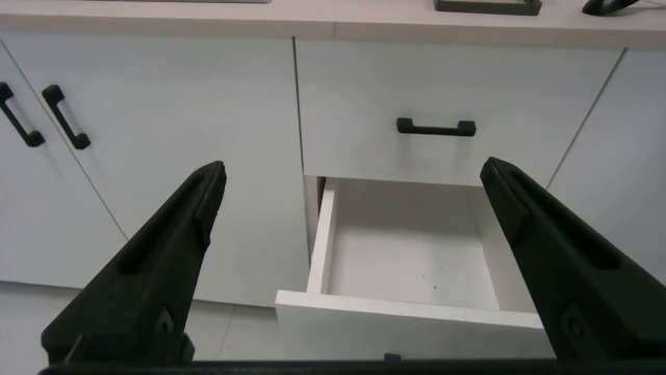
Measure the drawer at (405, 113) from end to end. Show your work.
Physical size ≈ 36.2 cm
Opposite edges: (301, 110), (583, 119)
Apparent size = √((583 − 301)² + (119 − 110)²) = 282 px
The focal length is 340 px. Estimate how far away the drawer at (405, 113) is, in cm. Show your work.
Distance from the camera = focal length × physical size ÷ apparent size = 340 × 36.2 ÷ 282 = 43.6 cm
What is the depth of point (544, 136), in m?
0.46
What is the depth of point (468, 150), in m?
0.48
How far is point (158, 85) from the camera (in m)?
0.46
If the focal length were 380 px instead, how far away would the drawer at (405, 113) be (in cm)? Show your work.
Distance from the camera = focal length × physical size ÷ apparent size = 380 × 36.2 ÷ 282 = 48.8 cm
